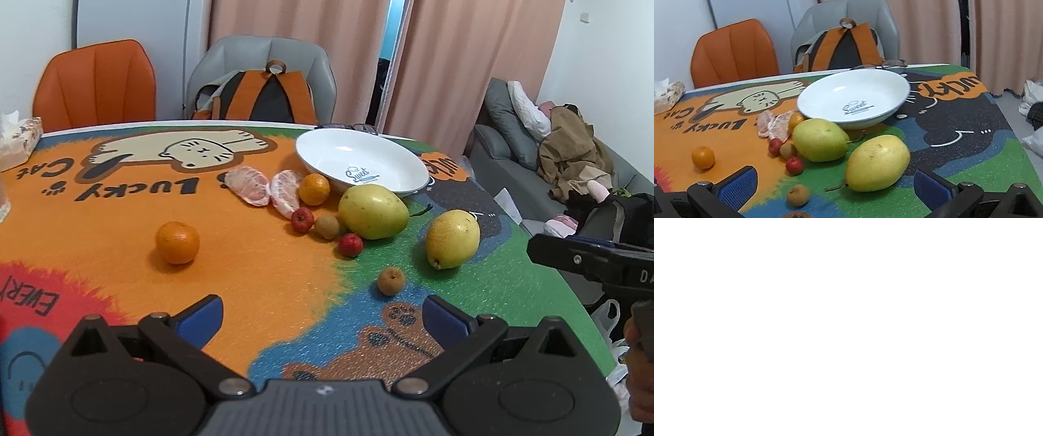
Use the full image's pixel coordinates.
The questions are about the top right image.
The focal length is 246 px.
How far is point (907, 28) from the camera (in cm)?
156.0
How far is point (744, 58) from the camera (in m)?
1.219
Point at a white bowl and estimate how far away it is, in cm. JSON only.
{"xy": [854, 96], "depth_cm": 49.4}
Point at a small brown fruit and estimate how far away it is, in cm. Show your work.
Location: (798, 195)
Opposite edges: (790, 189), (805, 204)
Apparent span = sqrt((805 - 790)^2 + (204 - 189)^2) = 21 px
Real span: about 2.5 cm
Depth = focal length * real span / apparent span = 246 * 2.5 / 21 = 29.3 cm
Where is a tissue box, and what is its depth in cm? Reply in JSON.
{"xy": [666, 94], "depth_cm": 67.1}
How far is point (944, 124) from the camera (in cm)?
37.0
